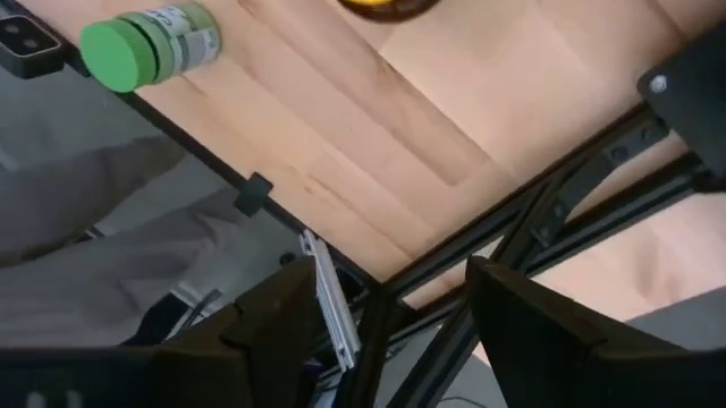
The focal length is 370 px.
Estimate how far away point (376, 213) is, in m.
0.375
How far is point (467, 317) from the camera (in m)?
0.255
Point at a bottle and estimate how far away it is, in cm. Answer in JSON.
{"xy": [142, 47], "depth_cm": 24.2}
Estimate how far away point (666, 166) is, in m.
0.267
